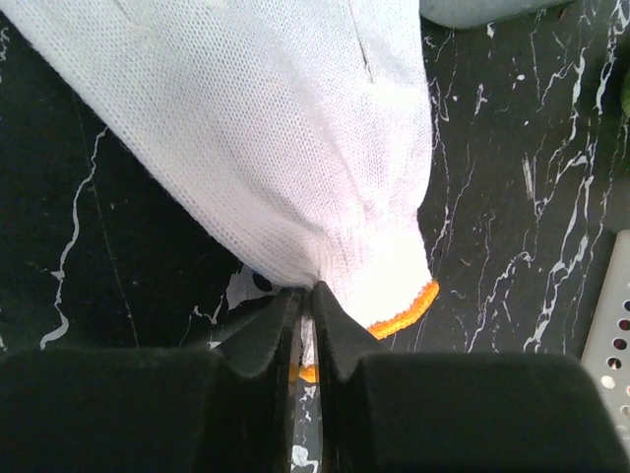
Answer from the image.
Point (36, 189): less than 14 cm from camera? Write 1 for yes and 0 for no.
1
Which is more close to camera, point (201, 133) or point (622, 116)? Tell me briefly.
Of point (201, 133) and point (622, 116), the lower depth value goes to point (201, 133).
Work out how far point (326, 301) is from the camera's viewpoint. [centimetres] Tell me briefly.
In this image, the depth of point (326, 301) is roughly 12 cm.
Which has the larger depth value, point (385, 398) or point (233, 328)? Tell me briefly.
As for point (385, 398) and point (233, 328), the farther away is point (233, 328).
How far into the scene is point (285, 96), counting from the camera in centimetres? Tell me briefly.
Point (285, 96) has a depth from the camera of 13 cm.
What is the true 3D distance from point (201, 133) to point (233, 328) in centimetres? Tell me briefly.
The estimated distance from point (233, 328) to point (201, 133) is 7 cm.
